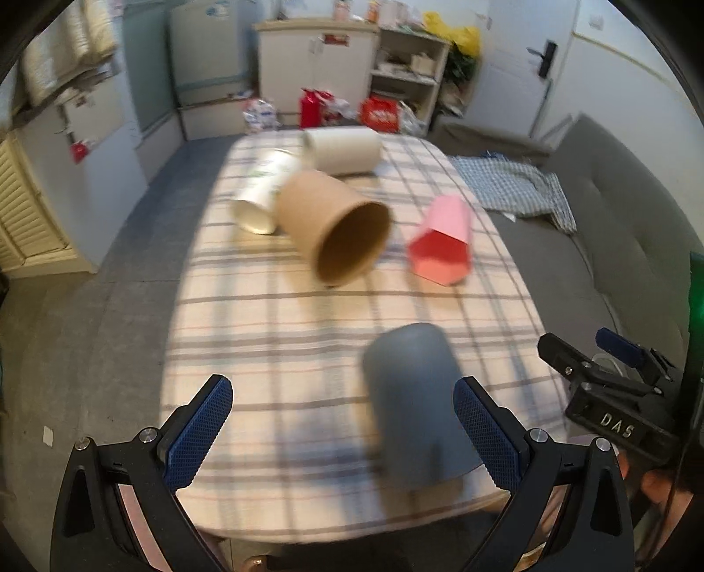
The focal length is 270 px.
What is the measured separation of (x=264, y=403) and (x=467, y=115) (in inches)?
90.78

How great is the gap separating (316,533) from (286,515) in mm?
26

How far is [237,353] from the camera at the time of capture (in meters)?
0.214

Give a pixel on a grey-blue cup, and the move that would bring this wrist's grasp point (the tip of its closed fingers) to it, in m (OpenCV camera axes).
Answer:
(414, 405), offset (0.042, 0.025, 0.013)

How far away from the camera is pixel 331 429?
0.189 meters

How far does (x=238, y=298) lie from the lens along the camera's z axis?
242mm

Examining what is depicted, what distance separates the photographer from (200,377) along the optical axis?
19.8 centimetres

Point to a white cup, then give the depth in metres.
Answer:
(264,194), 0.249 metres

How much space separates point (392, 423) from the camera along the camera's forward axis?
0.148m

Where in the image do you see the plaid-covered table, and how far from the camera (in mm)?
(273, 335), 226 mm

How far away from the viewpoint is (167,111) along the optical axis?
3.790 ft

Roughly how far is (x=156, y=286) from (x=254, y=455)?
91.4 cm

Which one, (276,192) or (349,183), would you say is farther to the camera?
(349,183)

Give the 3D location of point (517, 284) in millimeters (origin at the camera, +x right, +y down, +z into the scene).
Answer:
(218, -20, 285)

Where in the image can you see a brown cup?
(339,229)

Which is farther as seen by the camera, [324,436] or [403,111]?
[403,111]

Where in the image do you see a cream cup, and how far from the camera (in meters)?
[346, 152], 0.316 meters

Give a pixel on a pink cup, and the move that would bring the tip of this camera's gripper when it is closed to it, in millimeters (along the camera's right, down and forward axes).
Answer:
[445,242], offset (97, -90, 108)

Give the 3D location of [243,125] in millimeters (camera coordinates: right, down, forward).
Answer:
(-660, -1177, 1448)

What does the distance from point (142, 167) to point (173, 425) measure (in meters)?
1.655

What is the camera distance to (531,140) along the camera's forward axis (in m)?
0.793

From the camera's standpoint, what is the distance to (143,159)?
105.5 centimetres

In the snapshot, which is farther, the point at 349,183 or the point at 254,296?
the point at 349,183
